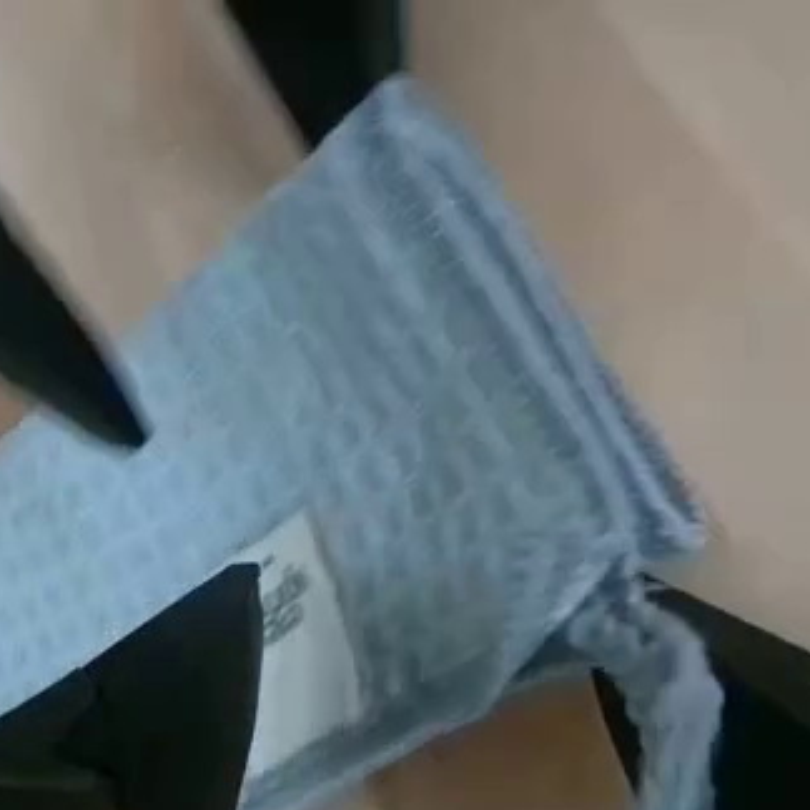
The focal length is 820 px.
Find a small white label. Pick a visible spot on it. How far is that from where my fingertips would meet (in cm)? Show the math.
Where the fingertips would meet: pixel (428, 595), depth ≈ 10.9 cm
Small white label: pixel (307, 668), depth ≈ 12.7 cm
Forward = object depth - fingertip depth = 12.7 - 10.9 = 1.8 cm
Right of the fingertips ≈ -1.7 cm
Down from the fingertips ≈ 1.4 cm
Distance = sqrt(forward^2 + right^2 + down^2) = sqrt(1.8^2 + (-1.7)^2 + 1.4^2) = 2.8 cm
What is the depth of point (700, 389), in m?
0.111
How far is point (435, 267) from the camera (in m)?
0.124
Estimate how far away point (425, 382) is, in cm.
12.3
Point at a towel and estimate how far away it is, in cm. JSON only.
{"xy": [402, 450], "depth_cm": 12.4}
